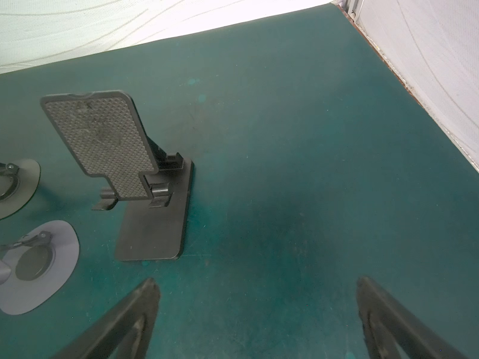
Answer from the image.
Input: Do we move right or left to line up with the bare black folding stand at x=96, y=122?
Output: That's left.
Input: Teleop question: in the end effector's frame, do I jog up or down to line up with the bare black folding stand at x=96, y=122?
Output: Move up.
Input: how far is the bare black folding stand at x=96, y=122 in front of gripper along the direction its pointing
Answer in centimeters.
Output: The bare black folding stand at x=96, y=122: 9.6 centimeters.
